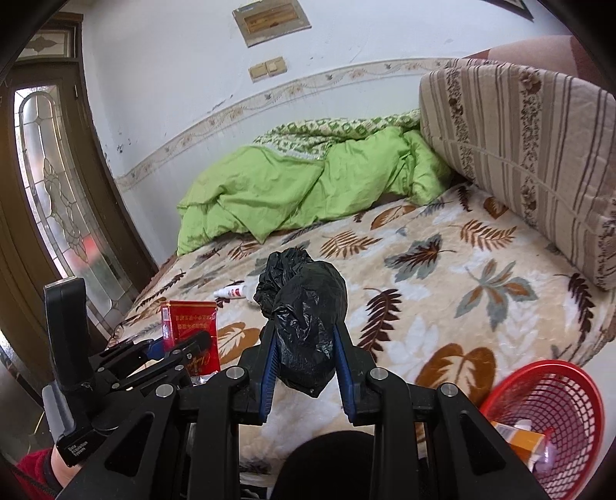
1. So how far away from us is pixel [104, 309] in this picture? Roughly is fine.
About 84cm.
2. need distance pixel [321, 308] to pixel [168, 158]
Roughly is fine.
About 131cm.
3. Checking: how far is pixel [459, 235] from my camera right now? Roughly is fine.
About 45cm.
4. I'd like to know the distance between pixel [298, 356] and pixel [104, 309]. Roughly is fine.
About 123cm.
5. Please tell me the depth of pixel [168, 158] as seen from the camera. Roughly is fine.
About 103cm.
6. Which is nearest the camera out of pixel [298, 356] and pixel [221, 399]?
Pixel [221, 399].
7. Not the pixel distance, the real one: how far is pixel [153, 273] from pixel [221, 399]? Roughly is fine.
About 144cm.
